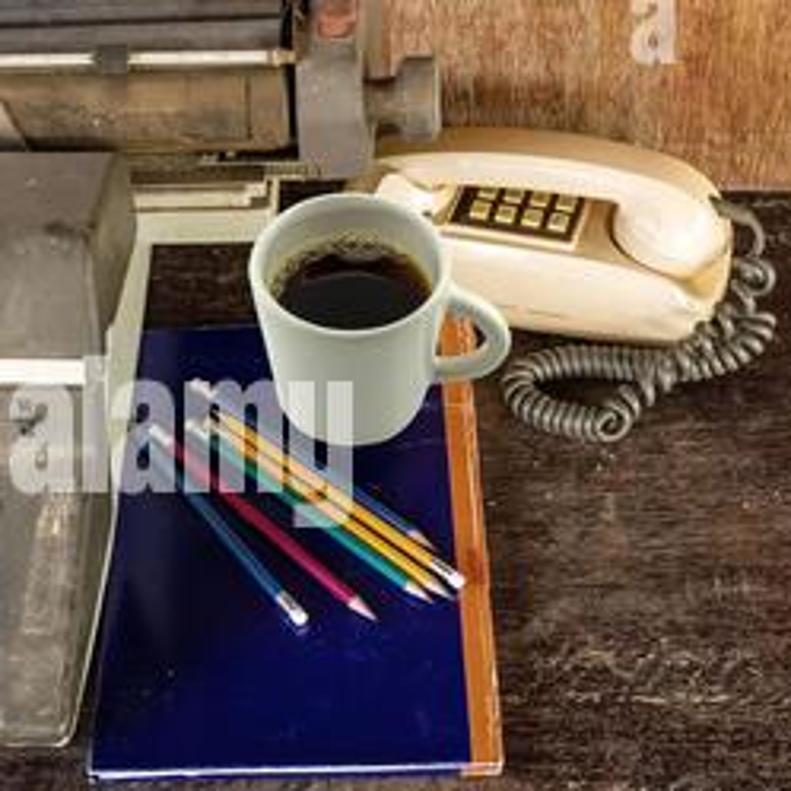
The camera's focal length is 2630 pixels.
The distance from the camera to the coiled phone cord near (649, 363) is 122.6cm.
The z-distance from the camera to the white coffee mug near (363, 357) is 113.9cm.
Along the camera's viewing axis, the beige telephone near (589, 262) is 121.5cm out.
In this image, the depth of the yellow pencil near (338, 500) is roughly 119.5cm.
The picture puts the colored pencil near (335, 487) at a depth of 120.0cm.
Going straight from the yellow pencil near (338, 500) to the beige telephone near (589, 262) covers 16.2cm.
